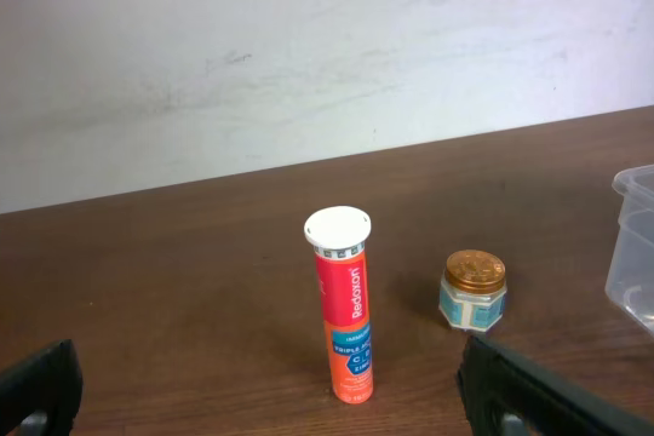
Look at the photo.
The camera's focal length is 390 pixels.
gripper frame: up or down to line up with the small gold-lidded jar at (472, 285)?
Go down.
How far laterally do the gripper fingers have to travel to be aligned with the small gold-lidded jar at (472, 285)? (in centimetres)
Probably 13.9 cm to the right.
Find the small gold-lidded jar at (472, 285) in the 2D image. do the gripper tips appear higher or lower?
The gripper tips are lower in the 2D image.
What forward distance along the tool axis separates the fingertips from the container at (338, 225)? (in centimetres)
10.8 cm more.
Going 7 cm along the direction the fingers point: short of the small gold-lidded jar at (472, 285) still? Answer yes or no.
Yes
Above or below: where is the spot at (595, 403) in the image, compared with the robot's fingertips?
In the image, the spot at (595, 403) is below the robot's fingertips.
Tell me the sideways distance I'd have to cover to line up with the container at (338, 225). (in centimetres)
3.3 cm to the right, more or less.
